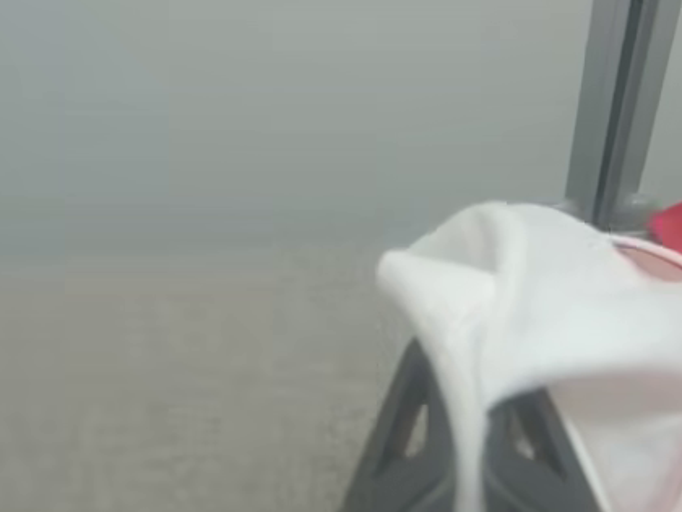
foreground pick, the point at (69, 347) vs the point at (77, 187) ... The point at (69, 347)
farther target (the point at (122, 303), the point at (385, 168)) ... The point at (385, 168)
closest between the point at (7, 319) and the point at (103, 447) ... The point at (103, 447)
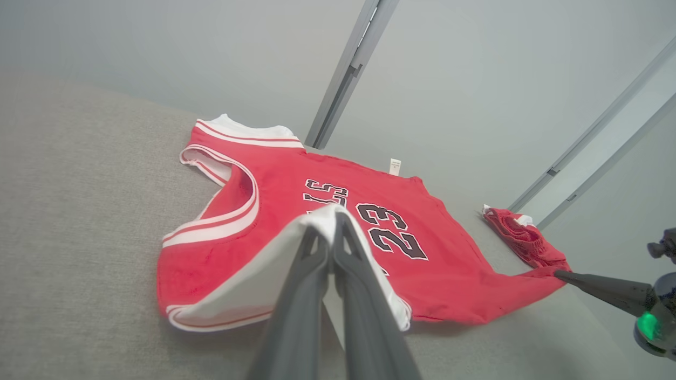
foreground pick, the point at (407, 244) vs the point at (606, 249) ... The point at (407, 244)
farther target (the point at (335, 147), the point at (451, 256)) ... The point at (335, 147)
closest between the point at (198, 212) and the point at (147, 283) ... The point at (147, 283)
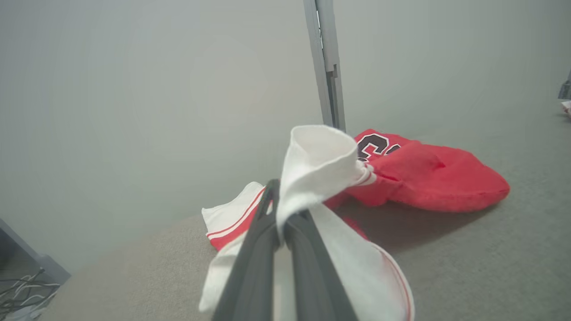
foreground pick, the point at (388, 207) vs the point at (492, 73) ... The point at (388, 207)
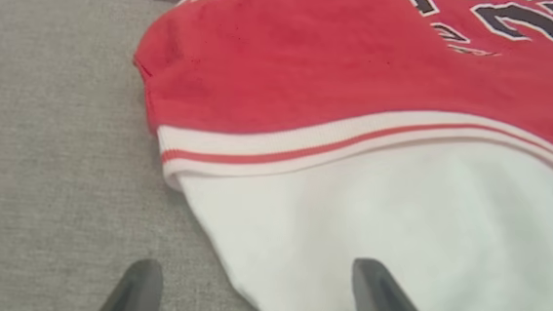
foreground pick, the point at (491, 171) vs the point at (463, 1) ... The point at (491, 171)
